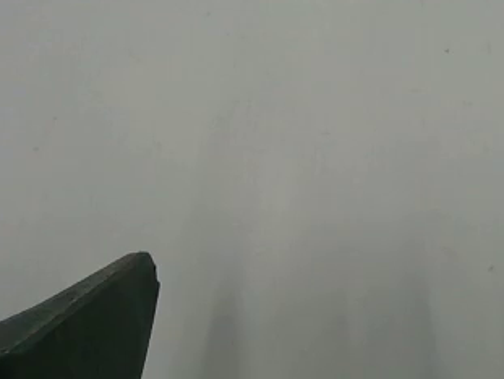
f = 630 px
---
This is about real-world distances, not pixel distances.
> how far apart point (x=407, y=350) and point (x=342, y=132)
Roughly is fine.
8 centimeters
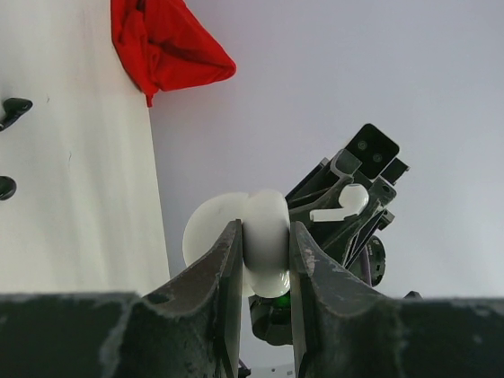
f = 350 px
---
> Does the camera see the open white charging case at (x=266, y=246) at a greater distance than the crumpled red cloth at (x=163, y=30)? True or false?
false
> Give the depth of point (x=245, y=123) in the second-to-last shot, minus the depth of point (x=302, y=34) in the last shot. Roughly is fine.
-51 centimeters
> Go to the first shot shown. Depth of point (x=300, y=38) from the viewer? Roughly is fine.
26 centimeters
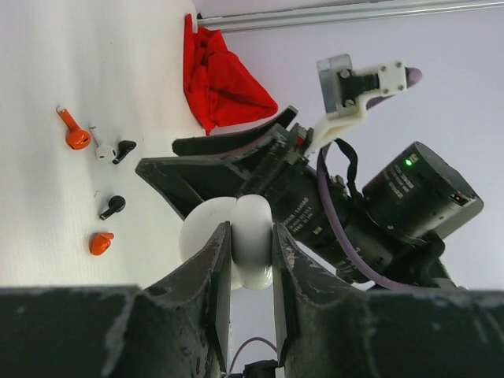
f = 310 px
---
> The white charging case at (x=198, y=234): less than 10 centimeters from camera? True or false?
false
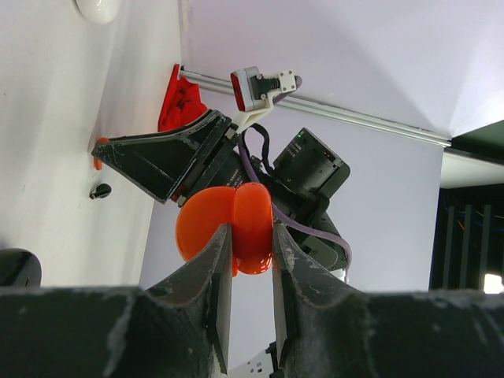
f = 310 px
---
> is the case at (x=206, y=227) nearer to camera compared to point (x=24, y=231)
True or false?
true
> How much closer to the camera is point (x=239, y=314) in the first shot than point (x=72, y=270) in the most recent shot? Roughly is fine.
9 centimeters
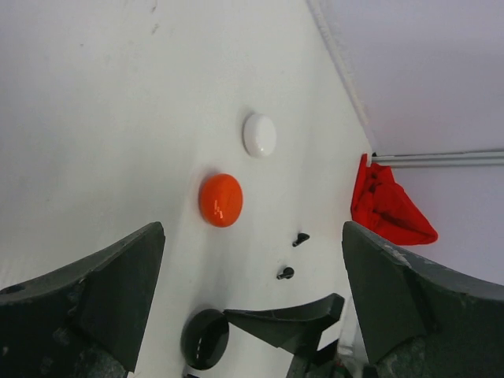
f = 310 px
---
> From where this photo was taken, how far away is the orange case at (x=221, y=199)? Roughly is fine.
27 centimeters
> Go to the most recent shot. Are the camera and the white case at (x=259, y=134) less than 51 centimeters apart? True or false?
true
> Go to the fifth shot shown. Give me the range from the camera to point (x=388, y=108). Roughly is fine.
71 centimeters
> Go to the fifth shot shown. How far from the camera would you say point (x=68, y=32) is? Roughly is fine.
17 centimeters
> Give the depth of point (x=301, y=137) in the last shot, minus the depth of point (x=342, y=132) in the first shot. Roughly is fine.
23 centimeters
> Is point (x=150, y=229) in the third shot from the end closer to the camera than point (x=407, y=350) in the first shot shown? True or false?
false
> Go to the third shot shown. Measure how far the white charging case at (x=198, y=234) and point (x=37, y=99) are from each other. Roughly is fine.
15 centimeters
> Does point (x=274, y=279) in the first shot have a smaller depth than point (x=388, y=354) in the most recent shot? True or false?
false
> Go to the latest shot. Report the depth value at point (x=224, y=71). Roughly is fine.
30 centimeters
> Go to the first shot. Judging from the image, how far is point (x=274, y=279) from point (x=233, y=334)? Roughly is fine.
2 centimeters
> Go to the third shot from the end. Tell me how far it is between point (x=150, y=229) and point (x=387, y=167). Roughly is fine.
28 centimeters
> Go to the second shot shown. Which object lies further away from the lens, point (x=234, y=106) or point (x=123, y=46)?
point (x=234, y=106)
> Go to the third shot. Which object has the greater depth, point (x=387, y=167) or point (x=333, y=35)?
point (x=333, y=35)
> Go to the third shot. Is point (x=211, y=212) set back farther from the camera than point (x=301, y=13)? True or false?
false
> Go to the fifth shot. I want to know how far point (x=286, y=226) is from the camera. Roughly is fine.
42 centimeters
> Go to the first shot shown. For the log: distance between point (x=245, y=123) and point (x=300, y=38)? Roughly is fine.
5 centimeters
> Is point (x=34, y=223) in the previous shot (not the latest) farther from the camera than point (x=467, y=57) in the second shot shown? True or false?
false
